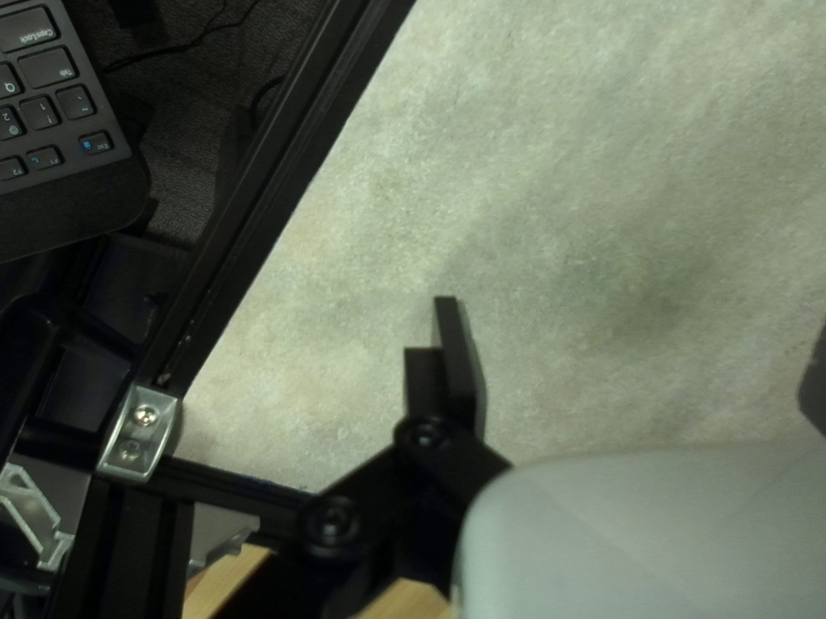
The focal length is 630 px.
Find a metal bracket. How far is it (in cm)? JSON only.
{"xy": [136, 436], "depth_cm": 23.9}
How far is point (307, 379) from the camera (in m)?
0.248
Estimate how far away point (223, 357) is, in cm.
23.5
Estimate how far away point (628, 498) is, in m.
0.075
